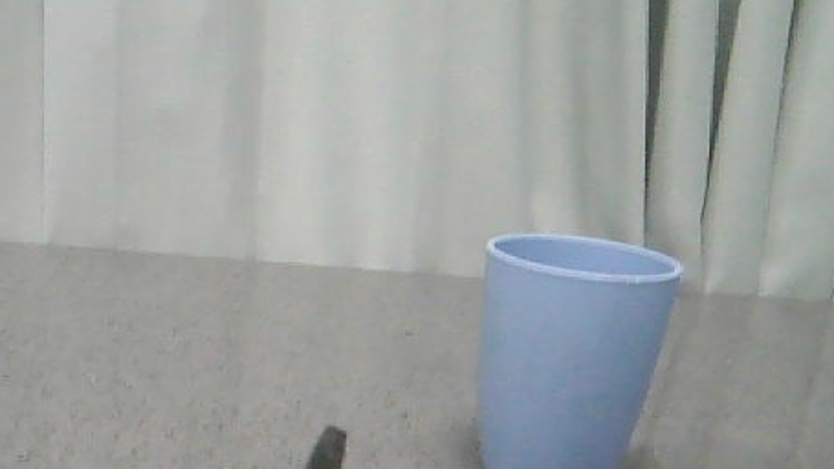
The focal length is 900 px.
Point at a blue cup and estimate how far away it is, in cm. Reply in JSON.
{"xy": [578, 306], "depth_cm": 34.5}
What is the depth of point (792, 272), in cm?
80.3
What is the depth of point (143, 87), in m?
0.747
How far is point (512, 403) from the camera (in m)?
0.374
